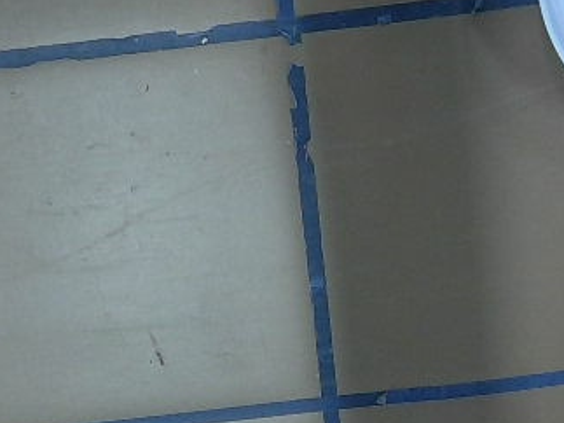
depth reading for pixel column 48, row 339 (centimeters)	52
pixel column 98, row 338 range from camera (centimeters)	52
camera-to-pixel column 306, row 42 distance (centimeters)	45
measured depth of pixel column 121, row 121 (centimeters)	47
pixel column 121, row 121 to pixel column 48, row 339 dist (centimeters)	15
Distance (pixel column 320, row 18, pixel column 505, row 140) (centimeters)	13
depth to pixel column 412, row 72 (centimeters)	46
